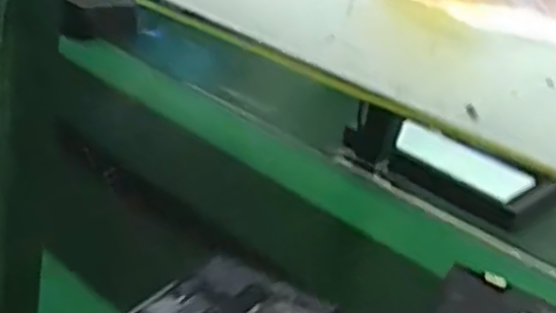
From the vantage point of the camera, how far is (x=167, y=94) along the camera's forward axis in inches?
52.00

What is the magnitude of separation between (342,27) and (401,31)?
0.029 metres

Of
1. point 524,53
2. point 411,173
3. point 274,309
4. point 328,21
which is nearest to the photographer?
point 524,53

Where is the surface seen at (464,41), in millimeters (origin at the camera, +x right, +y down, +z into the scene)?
(75, -48, 296)

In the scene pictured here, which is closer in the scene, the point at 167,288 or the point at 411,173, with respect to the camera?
the point at 167,288

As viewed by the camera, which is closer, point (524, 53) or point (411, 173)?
point (524, 53)

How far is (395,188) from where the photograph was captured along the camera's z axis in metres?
1.148

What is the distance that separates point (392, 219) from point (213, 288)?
599mm

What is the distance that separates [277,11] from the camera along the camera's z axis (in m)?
0.357

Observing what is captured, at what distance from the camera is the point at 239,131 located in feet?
4.267

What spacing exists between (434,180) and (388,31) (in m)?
0.844

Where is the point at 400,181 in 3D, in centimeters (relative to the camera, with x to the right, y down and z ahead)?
(18.6, 3.7, 114.0)

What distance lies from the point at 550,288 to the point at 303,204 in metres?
0.352

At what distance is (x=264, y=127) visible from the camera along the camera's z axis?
1.292 m

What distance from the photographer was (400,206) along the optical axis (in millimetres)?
1146

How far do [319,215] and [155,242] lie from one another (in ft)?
0.926

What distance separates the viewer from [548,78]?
292 millimetres

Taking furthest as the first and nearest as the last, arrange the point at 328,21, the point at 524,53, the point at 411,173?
the point at 411,173, the point at 328,21, the point at 524,53

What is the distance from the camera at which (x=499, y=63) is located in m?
0.294

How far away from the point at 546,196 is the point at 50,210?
0.763 m

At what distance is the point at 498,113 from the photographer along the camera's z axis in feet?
1.002

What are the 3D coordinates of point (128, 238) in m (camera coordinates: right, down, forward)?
(-0.200, 0.109, 0.908)
